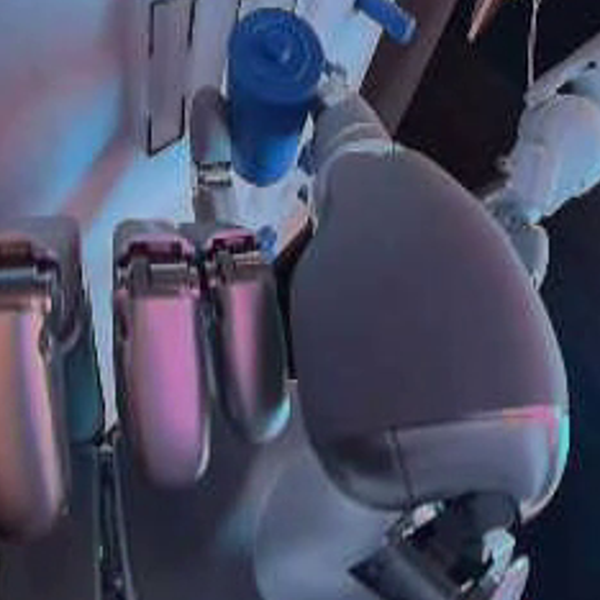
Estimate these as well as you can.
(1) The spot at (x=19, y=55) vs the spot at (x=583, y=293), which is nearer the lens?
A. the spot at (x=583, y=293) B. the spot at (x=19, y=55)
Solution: B. the spot at (x=19, y=55)
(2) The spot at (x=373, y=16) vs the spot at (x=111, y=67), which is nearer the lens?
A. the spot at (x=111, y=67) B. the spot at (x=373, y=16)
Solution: A. the spot at (x=111, y=67)
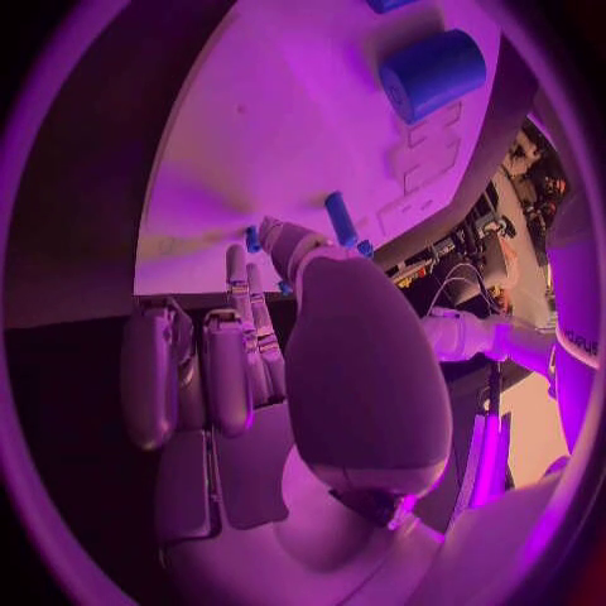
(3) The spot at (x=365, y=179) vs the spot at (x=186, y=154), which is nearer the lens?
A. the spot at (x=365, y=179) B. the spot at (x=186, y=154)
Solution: B. the spot at (x=186, y=154)
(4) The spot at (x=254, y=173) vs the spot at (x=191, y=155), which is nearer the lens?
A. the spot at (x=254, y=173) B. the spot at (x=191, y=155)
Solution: B. the spot at (x=191, y=155)
